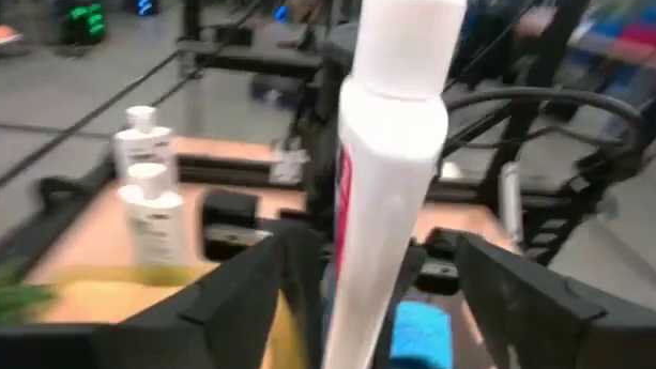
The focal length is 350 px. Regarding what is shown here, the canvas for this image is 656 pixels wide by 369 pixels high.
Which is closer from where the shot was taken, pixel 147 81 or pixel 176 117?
pixel 176 117

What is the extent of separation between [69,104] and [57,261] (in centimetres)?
286.3

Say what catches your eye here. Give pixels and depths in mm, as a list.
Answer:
- bottle [387,171]: 93 mm

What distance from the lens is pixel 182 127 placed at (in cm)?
258.5

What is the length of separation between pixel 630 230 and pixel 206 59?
2773 mm

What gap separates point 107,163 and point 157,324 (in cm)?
66.5

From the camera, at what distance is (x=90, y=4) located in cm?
378.5

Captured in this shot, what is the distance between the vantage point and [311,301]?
0.18 m

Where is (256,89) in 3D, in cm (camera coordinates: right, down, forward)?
(-70.7, -94.1, 343.6)

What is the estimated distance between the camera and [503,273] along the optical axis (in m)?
0.08

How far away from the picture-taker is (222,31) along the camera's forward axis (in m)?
0.98

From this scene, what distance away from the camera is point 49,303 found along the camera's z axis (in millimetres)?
307

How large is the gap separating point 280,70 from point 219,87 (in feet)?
8.78

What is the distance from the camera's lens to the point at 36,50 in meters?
3.52

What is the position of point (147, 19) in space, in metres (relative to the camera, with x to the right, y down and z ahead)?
(-2.746, -2.504, 5.275)

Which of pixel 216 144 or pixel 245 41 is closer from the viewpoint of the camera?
pixel 216 144

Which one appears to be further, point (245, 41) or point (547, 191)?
point (245, 41)

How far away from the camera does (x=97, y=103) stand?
2.76 meters
